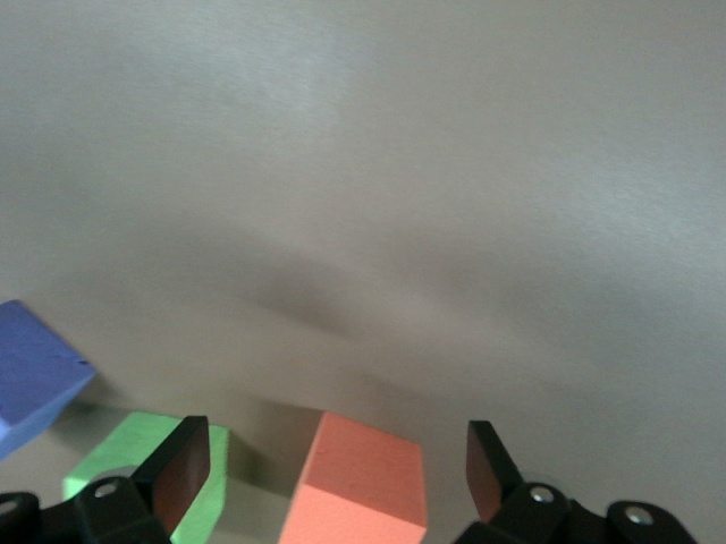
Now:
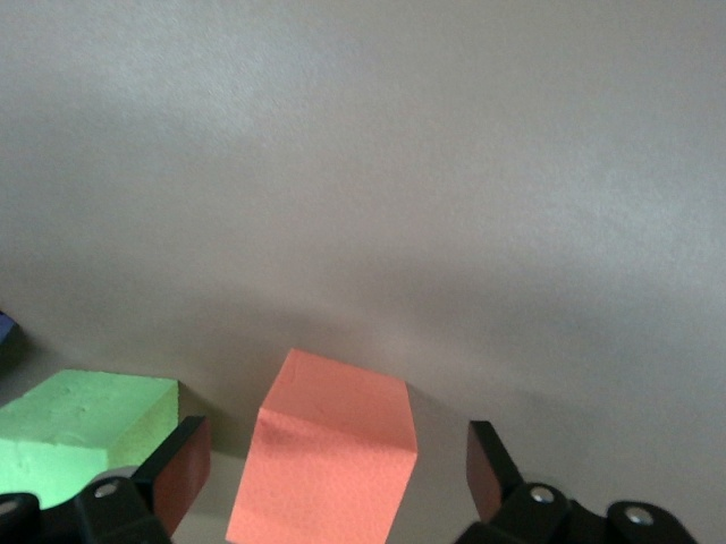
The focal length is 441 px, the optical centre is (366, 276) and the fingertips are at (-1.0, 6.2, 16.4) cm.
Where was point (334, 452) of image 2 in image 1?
[359, 523]
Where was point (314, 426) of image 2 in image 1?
[344, 500]
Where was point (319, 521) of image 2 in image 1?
out of view
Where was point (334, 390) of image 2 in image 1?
[360, 460]
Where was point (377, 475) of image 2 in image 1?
[392, 542]
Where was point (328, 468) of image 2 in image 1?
[354, 534]
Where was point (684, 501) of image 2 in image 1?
out of view
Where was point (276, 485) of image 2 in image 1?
[311, 543]
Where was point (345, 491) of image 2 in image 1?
out of view
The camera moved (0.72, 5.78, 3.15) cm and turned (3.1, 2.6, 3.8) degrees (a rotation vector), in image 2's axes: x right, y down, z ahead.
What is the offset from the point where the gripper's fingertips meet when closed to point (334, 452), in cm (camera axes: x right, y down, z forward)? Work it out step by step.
In image 1: (359, 523)
Lens distortion: small
With the camera's turn undone = (359, 523) rotated by (-3.1, -2.6, -3.8) degrees = (356, 556)
Disparity in y = 556 - 452 = 104 px
Pixels from centre = 556 - 276 = 280 px
Depth = (focal length * move down - pixels from centre * move ahead) / disparity = (441 * 5.78 - 280 * 3.15) / 104 = (2548.98 - 882) / 104 = 1666.98 / 104 = 16.0 cm
Right of the camera = (x - centre x) * depth / focal length = (334 - 366) * 16.0 / 441 = -1.2 cm
Down from the camera = (y - centre y) * depth / focal length = (452 - 276) * 16.0 / 441 = 6.4 cm
Offset = (right, down, depth) - fingertips = (-1.2, 6.4, 16.0) - (-1.0, 6.2, 16.4) = (-0.2, 0.2, -0.4) cm
Would the fingertips close on that exact spot? yes
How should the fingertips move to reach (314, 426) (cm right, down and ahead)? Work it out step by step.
In image 1: (344, 500)
Lens distortion: small
With the camera's turn undone = (344, 500) rotated by (-3.1, -2.6, -3.8) degrees = (339, 533)
Disparity in y = 533 - 426 = 107 px
Pixels from centre = 533 - 276 = 257 px
Depth = (focal length * move down - pixels from centre * move ahead) / disparity = (441 * 5.78 - 257 * 3.15) / 107 = (2548.98 - 809.55) / 107 = 1739.43 / 107 = 16.3 cm
Right of the camera = (x - centre x) * depth / focal length = (314 - 366) * 16.3 / 441 = -1.9 cm
Down from the camera = (y - centre y) * depth / focal length = (426 - 276) * 16.3 / 441 = 5.5 cm
Offset = (right, down, depth) - fingertips = (-1.9, 5.5, 16.3) - (-1.0, 6.2, 16.4) = (-0.9, -0.7, -0.1) cm
Would the fingertips close on that exact spot? yes
